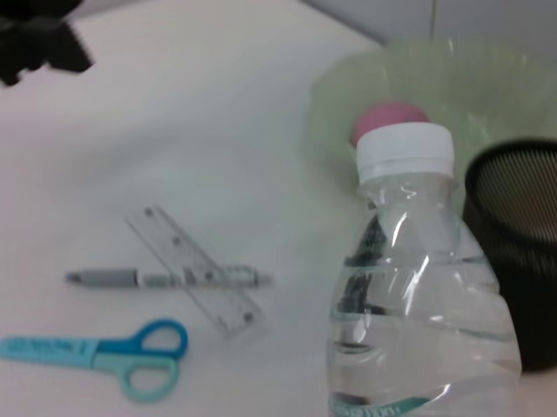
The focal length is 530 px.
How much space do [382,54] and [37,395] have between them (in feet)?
1.300

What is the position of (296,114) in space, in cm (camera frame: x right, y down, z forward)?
(1.2, -9.6, 52.9)

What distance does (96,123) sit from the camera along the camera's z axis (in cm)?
54.3

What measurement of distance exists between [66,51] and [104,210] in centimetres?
15.1

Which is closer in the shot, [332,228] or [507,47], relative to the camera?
[332,228]

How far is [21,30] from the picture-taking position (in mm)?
319

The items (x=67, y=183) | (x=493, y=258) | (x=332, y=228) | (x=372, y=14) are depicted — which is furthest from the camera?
(x=372, y=14)

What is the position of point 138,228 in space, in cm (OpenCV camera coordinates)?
(-11.5, 1.5, 41.6)

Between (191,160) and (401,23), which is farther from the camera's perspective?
(401,23)

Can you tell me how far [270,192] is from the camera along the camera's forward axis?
0.441 meters

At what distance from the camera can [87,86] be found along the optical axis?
604 millimetres

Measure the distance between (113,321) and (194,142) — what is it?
0.207m

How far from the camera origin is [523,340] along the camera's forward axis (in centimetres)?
28.7

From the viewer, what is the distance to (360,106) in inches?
19.07

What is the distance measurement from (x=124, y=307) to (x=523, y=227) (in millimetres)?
265

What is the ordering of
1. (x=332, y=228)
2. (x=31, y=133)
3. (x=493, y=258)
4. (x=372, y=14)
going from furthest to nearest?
(x=372, y=14)
(x=31, y=133)
(x=332, y=228)
(x=493, y=258)

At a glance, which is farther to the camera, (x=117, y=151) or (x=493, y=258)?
(x=117, y=151)

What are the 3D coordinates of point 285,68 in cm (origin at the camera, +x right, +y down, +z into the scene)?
(0.1, -16.2, 60.3)

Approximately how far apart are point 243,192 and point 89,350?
177 mm

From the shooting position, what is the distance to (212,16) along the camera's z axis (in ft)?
2.379

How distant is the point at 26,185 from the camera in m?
0.473

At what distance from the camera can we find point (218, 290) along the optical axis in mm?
365

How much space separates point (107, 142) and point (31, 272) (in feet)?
0.545
